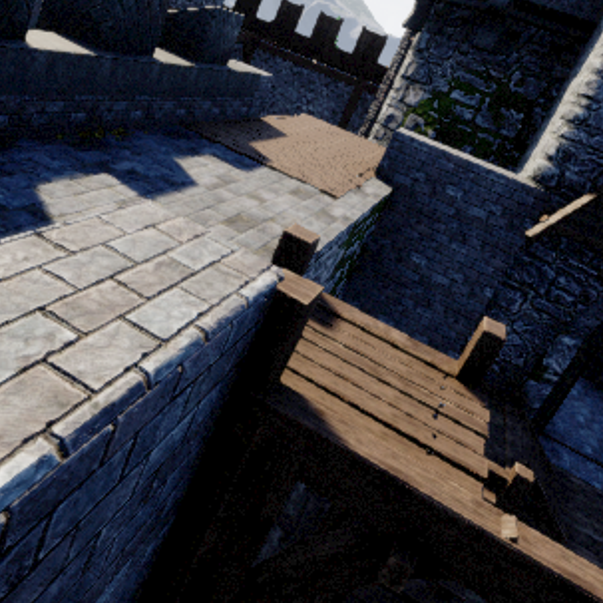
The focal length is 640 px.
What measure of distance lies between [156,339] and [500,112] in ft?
53.7

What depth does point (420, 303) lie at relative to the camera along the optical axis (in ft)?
44.9

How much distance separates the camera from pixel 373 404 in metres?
4.50

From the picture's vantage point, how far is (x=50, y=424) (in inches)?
67.1

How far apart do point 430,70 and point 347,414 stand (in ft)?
51.9

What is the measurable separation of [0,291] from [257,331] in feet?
5.04

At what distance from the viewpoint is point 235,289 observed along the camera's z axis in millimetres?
3007

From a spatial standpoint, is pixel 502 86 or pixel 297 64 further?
pixel 297 64

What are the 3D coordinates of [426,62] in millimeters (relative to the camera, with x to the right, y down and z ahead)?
(3387, -6748, 18152)

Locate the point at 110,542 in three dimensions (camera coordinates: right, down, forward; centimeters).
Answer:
(-79, 98, 262)

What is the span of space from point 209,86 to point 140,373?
9.85 metres

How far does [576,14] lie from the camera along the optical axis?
1541 centimetres

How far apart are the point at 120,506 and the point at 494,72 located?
16.6 meters

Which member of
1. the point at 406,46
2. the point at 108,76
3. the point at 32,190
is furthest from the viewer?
the point at 406,46

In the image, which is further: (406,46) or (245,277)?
(406,46)

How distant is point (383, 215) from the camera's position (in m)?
13.4

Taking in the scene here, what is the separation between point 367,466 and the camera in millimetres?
3455

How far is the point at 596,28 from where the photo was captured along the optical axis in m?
15.2

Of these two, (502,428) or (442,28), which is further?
(442,28)

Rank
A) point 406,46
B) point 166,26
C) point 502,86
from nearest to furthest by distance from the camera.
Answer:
point 166,26 < point 502,86 < point 406,46

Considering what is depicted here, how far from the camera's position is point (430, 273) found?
13466 millimetres

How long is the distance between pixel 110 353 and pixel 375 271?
11.8m

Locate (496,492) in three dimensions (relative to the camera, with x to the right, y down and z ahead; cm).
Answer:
(283, 283, 1085)
